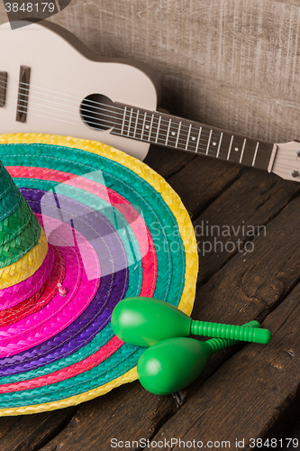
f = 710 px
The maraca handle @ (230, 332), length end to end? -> 9.8 cm
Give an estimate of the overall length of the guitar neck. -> 26.0 cm
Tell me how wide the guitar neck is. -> 4.5 cm
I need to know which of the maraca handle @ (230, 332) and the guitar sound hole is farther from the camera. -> The guitar sound hole
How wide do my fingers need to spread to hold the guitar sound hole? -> 6.7 cm
